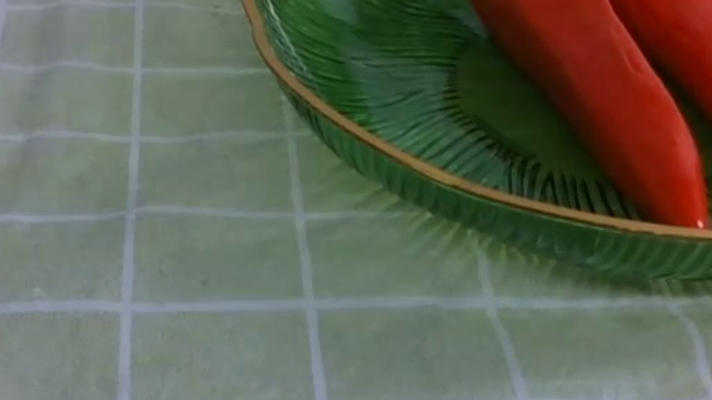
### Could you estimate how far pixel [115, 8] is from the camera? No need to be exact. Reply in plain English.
Around 44 centimeters.

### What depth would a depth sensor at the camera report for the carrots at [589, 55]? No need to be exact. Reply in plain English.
Depth: 38 centimeters.

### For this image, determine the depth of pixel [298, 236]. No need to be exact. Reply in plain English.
That's 35 centimeters.

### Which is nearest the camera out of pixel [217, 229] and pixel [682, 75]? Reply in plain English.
Pixel [217, 229] is closest.

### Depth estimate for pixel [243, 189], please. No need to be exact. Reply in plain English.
36 centimeters, roughly.

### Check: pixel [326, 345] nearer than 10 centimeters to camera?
nope

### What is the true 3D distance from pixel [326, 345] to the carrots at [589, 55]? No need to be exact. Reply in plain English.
It's about 13 centimeters.

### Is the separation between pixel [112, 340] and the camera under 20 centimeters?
nope

